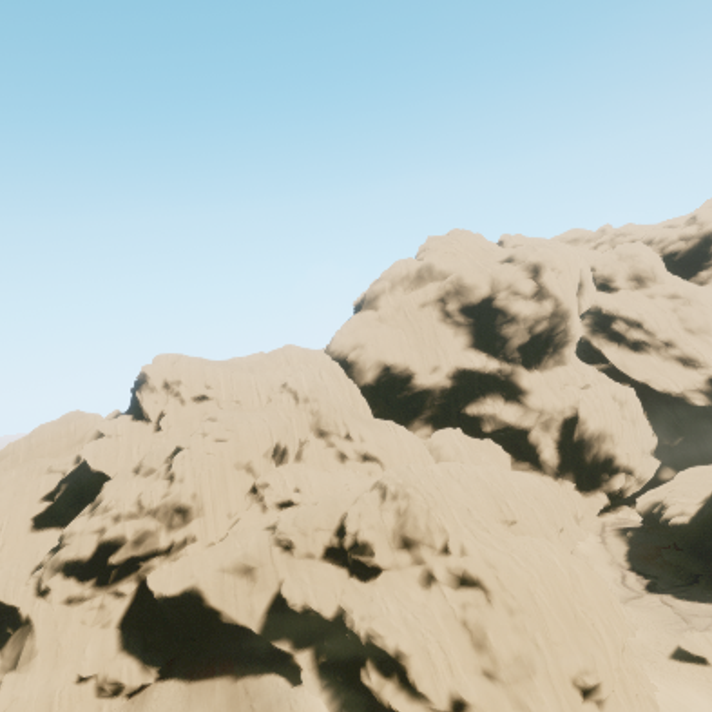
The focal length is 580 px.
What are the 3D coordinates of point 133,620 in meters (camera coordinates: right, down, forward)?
(-18.16, 21.72, 46.44)

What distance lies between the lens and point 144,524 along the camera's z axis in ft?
160

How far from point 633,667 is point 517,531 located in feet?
56.3

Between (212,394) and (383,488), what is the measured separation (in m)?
27.2

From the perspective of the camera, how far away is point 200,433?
55.4 metres

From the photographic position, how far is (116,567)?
48328 mm

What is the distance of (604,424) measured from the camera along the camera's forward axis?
80.3 meters

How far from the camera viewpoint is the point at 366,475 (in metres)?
56.6

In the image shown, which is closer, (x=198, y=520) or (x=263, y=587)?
(x=263, y=587)

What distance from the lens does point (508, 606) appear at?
34504 mm

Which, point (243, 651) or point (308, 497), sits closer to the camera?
point (243, 651)

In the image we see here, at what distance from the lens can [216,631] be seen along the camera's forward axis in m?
42.7

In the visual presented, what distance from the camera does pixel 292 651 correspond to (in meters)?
39.0

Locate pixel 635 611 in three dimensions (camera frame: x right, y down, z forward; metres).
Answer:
(24.35, 22.75, 52.77)

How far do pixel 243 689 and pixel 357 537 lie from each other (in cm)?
1242

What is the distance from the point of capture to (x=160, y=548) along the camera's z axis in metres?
48.5

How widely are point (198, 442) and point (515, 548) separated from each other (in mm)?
29854

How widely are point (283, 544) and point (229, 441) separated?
13.2m

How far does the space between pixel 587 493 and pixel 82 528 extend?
6343 cm

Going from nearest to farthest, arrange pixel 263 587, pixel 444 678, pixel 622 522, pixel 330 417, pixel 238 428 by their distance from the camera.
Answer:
1. pixel 444 678
2. pixel 263 587
3. pixel 238 428
4. pixel 330 417
5. pixel 622 522

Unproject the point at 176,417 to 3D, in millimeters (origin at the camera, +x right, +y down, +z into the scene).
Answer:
(-19813, 7147, 62748)

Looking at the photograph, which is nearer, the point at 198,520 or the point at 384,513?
the point at 384,513

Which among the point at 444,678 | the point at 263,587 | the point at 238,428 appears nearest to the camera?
the point at 444,678
